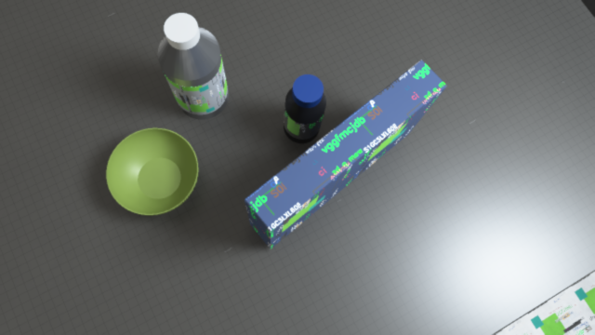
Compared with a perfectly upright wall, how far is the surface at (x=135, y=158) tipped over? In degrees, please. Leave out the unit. 47
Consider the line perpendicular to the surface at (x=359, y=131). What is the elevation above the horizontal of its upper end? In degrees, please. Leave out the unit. 90
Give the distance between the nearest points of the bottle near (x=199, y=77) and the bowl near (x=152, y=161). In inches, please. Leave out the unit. 1.3
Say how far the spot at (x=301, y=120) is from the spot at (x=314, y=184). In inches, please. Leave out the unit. 4.0
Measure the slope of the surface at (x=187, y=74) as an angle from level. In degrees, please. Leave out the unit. 59
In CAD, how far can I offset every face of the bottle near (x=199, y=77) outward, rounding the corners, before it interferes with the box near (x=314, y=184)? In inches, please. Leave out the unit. 5.0
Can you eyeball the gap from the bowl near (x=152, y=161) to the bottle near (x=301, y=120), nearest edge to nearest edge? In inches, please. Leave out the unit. 4.1
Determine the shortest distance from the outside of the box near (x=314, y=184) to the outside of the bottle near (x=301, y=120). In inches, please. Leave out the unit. 1.2
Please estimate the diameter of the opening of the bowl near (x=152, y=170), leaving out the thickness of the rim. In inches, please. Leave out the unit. 3.7
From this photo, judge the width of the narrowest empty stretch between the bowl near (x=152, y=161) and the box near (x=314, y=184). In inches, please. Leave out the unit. 2.6
